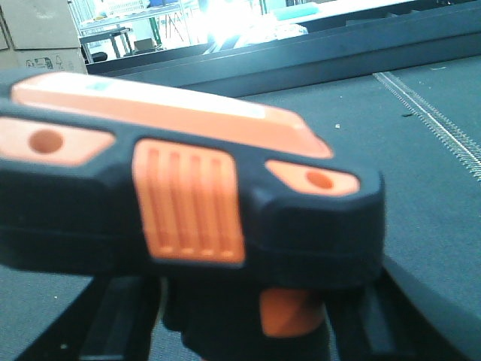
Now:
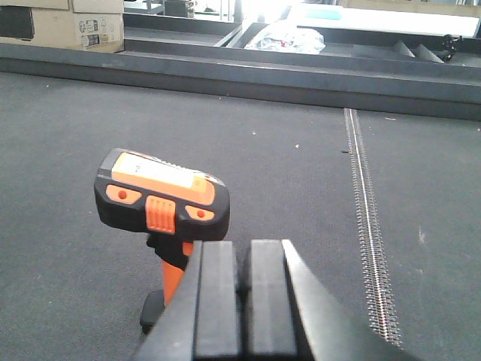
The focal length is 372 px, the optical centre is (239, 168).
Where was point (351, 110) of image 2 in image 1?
[383, 73]
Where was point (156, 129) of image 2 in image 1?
hidden
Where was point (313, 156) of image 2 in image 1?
[366, 132]
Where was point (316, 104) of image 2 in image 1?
[336, 79]
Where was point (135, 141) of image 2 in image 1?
hidden
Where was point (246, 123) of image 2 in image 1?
hidden
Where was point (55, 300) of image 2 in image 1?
out of view
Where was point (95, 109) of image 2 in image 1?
hidden
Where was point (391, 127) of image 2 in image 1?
[447, 75]
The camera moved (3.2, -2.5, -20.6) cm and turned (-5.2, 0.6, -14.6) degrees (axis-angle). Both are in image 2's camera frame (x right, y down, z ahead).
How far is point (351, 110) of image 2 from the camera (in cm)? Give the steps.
Same point in image 1: (383, 73)
Lens distortion: small
Corrected for the turn = (383, 73) rotated by (5.2, -0.6, 14.6) degrees = (406, 77)
Parallax in x = 406 − 351 = 55 px
Pixels from centre = 406 − 239 = 167 px
Depth = (focal length × move right − pixels from centre × move ahead) / parallax = (372 × 3.2 − 167 × (-20.6)) / 55 = (1190.4 − (-3440.2)) / 55 = 4630.6 / 55 = 84.2 cm
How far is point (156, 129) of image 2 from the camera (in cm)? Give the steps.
Same point in image 1: hidden, so can't triangulate
Depth by eye ≈ 74.3 cm
